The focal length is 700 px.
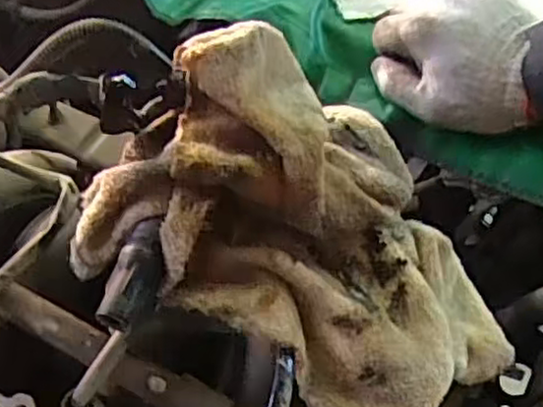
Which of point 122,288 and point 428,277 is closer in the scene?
point 122,288

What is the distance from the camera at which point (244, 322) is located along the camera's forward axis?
35.4 cm

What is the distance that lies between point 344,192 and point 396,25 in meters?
0.22

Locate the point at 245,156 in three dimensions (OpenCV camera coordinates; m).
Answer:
(-0.013, -0.023, 0.350)

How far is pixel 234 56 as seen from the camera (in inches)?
14.24

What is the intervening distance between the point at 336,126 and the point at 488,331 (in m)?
0.14

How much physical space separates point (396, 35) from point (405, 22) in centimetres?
1.2

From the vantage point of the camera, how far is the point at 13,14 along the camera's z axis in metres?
0.63

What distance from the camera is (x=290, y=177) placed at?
364 millimetres

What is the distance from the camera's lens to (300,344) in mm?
349

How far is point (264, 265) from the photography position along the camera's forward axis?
1.219 feet

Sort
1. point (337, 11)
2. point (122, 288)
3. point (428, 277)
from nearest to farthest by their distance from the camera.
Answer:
point (122, 288) < point (428, 277) < point (337, 11)

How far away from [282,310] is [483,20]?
301mm

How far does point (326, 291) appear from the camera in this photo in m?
0.36

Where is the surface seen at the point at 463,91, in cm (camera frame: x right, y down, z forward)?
(13.4, -7.9, 53.3)

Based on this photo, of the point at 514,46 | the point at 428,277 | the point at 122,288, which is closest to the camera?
the point at 122,288

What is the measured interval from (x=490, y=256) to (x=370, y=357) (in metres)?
0.32

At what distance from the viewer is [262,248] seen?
37.2cm

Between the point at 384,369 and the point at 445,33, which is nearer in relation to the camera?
the point at 384,369

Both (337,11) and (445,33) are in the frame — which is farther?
(337,11)

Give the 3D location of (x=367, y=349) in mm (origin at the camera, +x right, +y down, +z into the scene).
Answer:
(46, 72, 353)

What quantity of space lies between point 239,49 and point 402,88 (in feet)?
0.74

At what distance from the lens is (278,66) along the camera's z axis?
1.277ft
